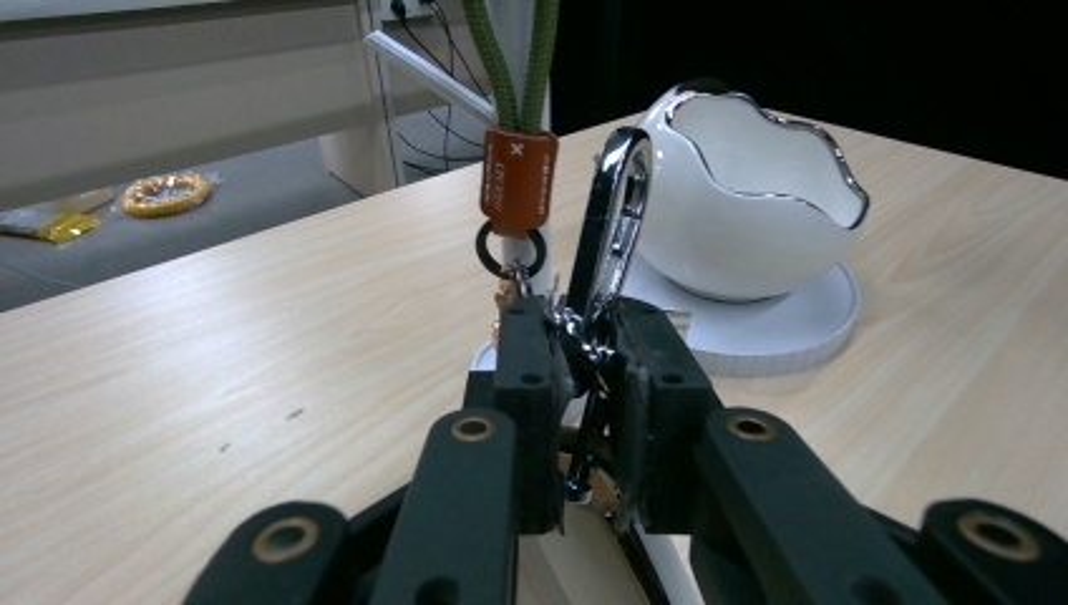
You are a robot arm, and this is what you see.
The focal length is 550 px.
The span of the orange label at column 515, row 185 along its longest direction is 3.6 cm.
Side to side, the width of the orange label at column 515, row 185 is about 2.4 cm.
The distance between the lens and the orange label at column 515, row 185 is 18.4 cm.
